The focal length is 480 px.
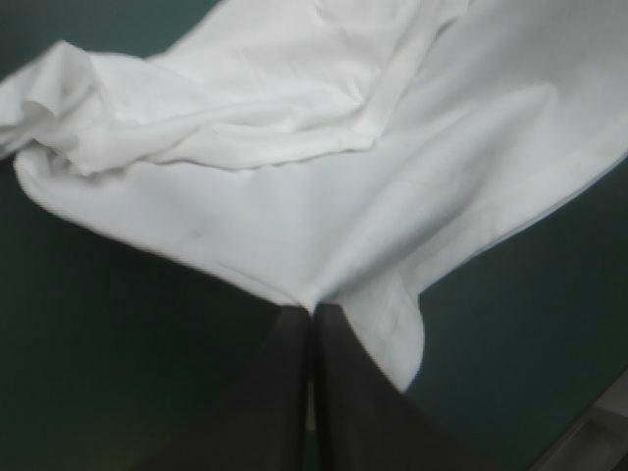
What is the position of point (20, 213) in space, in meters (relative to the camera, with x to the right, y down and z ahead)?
(-0.211, 0.001, 0.357)

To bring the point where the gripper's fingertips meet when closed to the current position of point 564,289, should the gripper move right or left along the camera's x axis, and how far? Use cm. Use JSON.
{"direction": "right", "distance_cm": 18.2}

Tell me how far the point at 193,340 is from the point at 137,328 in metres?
0.040

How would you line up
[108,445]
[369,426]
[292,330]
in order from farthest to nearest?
[108,445]
[292,330]
[369,426]

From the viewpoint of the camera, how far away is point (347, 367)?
0.086 metres

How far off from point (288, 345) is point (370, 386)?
0.063 feet

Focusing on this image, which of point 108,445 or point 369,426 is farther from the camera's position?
point 108,445

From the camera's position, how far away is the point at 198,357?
33.9 centimetres

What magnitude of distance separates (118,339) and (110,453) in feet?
0.241

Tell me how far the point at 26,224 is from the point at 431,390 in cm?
31.2

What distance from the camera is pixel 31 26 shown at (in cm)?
38.6

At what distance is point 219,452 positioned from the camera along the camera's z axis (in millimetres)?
62

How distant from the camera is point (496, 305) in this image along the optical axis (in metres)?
0.350

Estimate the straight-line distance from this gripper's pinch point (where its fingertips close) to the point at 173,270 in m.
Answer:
0.251

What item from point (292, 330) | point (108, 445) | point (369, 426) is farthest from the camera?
point (108, 445)

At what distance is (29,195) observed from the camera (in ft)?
1.152

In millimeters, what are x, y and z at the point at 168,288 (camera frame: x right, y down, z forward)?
(-101, 56, 348)

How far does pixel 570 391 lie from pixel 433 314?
0.350 ft

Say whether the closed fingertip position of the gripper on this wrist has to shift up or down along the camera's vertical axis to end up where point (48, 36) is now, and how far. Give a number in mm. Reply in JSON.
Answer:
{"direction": "up", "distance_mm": 168}

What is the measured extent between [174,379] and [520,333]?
0.804 ft

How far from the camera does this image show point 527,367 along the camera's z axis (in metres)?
0.345

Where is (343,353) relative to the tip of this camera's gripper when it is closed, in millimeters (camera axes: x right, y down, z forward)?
(5, -5, -29)

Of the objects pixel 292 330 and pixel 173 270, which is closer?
pixel 292 330

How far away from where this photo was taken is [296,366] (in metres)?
0.087

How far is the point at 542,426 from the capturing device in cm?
33.7

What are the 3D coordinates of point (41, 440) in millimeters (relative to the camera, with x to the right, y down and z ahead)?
(-180, 154, 328)

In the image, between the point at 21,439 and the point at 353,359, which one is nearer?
the point at 353,359
